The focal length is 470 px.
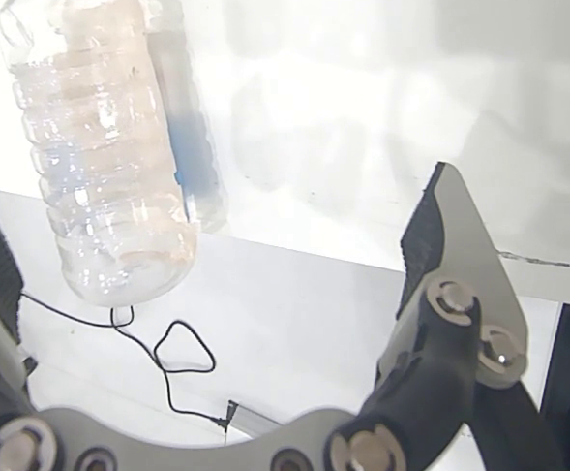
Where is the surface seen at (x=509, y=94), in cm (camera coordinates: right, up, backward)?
(8.2, 5.2, -17.8)

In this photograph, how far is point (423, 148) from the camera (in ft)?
0.647

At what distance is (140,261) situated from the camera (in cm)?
21.0

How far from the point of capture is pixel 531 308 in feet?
1.744

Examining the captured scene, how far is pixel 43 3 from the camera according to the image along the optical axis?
0.159 meters

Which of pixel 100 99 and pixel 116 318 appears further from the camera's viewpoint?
pixel 116 318

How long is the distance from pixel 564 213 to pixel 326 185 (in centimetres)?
9.1

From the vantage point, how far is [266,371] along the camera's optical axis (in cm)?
120.6

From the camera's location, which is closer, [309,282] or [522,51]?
[522,51]

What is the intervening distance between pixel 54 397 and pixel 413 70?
173.9 cm

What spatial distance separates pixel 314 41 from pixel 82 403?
64.55 inches

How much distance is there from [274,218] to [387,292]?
786 millimetres

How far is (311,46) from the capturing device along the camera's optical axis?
188 millimetres

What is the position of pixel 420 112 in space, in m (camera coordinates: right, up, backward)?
(0.054, 0.049, -0.190)

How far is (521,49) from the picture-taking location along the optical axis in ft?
0.556

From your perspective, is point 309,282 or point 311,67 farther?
point 309,282

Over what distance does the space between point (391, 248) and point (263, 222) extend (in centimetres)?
6.0

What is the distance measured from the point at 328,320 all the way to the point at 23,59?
37.75 inches

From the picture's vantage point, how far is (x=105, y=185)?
0.191m

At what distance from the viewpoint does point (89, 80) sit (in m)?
0.173

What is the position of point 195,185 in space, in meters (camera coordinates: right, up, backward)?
(-0.046, 0.025, -0.238)

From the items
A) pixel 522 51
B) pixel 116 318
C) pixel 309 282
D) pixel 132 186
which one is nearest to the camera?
pixel 522 51

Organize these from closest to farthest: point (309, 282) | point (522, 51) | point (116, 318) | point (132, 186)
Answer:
point (522, 51), point (132, 186), point (309, 282), point (116, 318)
